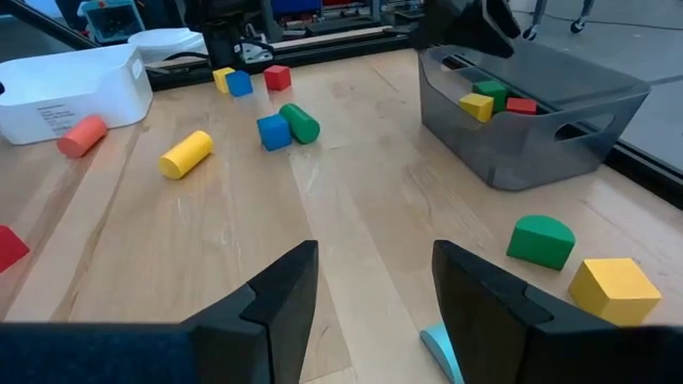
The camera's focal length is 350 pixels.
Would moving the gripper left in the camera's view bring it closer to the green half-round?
no
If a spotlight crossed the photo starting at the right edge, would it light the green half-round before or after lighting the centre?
before
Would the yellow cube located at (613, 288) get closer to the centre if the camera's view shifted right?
yes
